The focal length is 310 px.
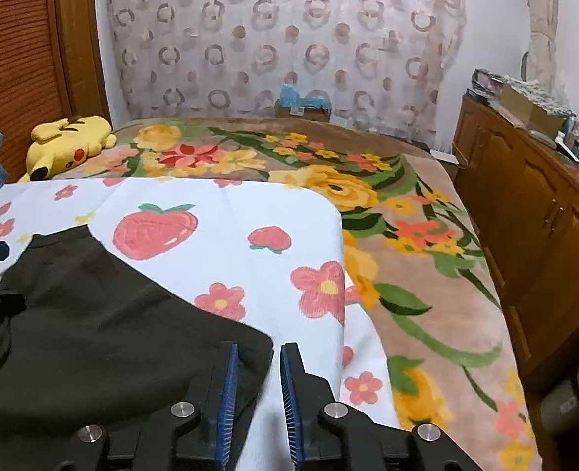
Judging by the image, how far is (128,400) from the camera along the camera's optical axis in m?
0.12

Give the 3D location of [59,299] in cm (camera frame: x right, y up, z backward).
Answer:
(-15.8, -3.9, -16.6)

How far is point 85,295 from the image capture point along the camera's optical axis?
173mm

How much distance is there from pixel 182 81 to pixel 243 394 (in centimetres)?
207.8

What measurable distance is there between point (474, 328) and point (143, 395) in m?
0.56

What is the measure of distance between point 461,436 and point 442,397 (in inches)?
2.82

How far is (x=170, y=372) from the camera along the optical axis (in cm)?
13.6

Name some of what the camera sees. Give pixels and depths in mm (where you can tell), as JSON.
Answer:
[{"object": "wooden cabinet", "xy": [558, 243]}, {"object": "floral blanket", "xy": [385, 213], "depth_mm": 769}, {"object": "yellow plush toy", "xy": [70, 144], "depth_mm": 852}, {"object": "cup", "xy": [573, 394]}]

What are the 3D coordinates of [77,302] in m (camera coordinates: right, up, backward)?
(-0.141, -0.041, -0.168)

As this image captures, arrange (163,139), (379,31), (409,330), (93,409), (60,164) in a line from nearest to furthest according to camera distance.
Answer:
(93,409), (409,330), (60,164), (163,139), (379,31)

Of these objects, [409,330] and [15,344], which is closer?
[15,344]

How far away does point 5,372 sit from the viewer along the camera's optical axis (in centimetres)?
11.1

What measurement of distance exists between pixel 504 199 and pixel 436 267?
2.995 ft

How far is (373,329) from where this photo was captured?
452 millimetres

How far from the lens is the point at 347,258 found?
0.61 m

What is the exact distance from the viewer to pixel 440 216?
2.580 feet

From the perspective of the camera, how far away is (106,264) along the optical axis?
0.20 meters

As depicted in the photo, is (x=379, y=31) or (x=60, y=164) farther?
(x=379, y=31)
